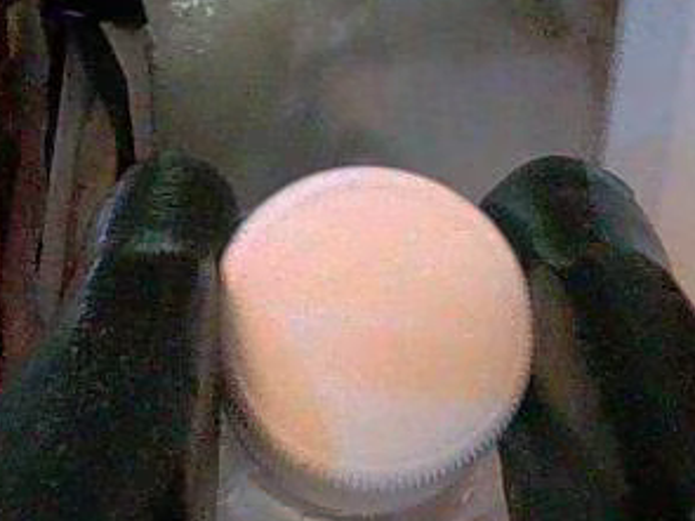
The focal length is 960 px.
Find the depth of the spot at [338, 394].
8.1 cm
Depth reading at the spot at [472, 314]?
8.3 cm
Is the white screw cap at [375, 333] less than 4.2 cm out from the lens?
no
